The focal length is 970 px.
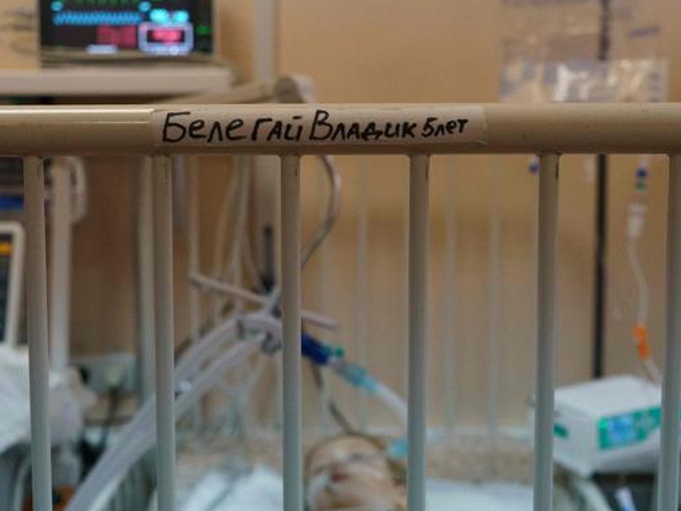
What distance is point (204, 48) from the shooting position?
2018mm

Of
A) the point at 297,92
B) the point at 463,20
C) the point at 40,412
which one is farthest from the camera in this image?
the point at 463,20

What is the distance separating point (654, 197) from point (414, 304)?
1.66 meters

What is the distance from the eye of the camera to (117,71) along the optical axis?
1919 millimetres

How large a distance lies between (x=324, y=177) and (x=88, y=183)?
55 centimetres

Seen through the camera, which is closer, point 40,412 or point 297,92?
point 40,412

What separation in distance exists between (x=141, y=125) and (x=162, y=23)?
1377 millimetres

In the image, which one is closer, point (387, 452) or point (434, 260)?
point (387, 452)

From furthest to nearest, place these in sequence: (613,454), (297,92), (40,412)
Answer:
(613,454) > (297,92) > (40,412)

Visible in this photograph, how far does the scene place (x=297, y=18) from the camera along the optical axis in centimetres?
224

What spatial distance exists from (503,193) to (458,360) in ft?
1.34

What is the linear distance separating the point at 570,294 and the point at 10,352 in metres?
1.26

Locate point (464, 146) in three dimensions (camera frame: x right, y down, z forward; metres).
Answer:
(0.09, -0.08, 0.71)

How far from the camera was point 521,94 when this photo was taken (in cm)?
211

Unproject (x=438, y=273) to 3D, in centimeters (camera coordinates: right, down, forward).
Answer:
(23, 4, 228)

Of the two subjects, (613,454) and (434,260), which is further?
(434,260)

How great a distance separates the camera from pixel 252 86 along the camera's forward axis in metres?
1.50

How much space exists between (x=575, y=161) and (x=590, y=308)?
13.7 inches

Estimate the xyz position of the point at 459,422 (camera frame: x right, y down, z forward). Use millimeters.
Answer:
(288, 403, 2339)

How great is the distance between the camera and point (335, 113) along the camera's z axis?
2.32ft

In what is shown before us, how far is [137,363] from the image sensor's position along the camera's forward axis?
89.7 inches

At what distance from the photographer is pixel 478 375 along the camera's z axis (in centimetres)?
231

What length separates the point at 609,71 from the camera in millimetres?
2076
